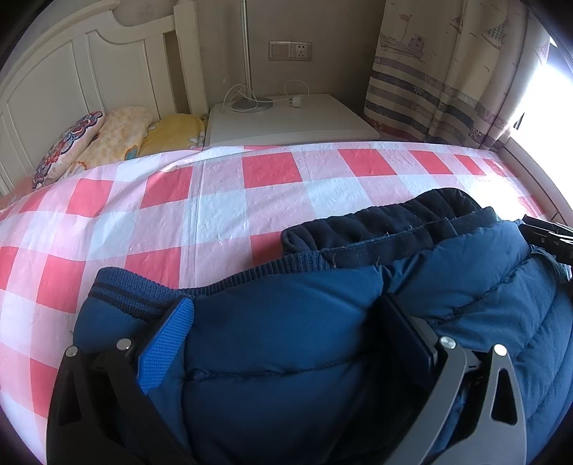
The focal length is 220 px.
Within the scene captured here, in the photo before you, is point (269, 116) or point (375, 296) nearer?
point (375, 296)

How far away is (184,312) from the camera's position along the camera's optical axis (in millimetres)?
96

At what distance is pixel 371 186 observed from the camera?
0.211 metres

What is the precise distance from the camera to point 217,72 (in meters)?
0.640

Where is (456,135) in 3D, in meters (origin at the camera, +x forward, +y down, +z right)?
(0.448, -0.294, 0.497)

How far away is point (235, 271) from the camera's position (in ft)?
0.499

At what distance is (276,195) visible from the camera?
19.9 cm

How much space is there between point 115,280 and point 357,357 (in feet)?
0.449

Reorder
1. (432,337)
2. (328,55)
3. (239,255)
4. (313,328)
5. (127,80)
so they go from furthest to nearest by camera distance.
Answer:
(328,55), (127,80), (239,255), (313,328), (432,337)

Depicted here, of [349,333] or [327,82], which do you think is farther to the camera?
[327,82]

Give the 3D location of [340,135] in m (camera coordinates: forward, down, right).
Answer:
(0.582, -0.293, 0.161)

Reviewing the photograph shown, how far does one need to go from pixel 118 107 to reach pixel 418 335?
1014 millimetres

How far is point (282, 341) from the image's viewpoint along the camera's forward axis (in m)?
0.092

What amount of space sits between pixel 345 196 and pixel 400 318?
0.455 feet

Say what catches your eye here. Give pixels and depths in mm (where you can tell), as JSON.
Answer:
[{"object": "red-and-white checked sheet", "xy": [215, 207], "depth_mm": 190}, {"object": "white nightstand", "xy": [304, 122], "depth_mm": 621}, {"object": "striped curtain", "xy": [448, 82]}, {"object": "white headboard", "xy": [72, 79]}, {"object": "charger", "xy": [297, 102], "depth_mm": 683}, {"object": "blue padded jacket", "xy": [287, 340], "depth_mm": 92}]

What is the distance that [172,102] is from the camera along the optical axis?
657 mm

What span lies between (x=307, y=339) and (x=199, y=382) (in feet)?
0.186

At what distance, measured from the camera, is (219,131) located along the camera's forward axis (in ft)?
1.962
